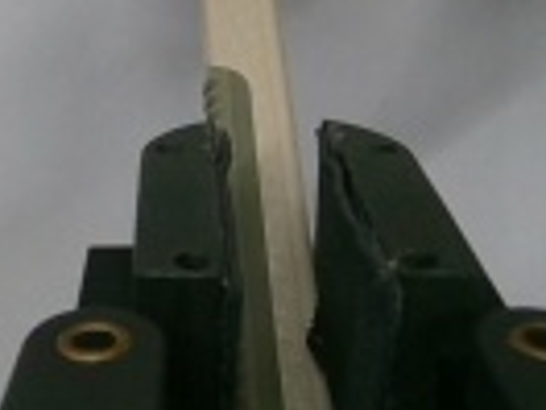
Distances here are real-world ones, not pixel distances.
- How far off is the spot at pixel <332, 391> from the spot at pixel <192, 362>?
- I get 18 millimeters.
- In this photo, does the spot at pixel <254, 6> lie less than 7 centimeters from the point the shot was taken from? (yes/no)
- no
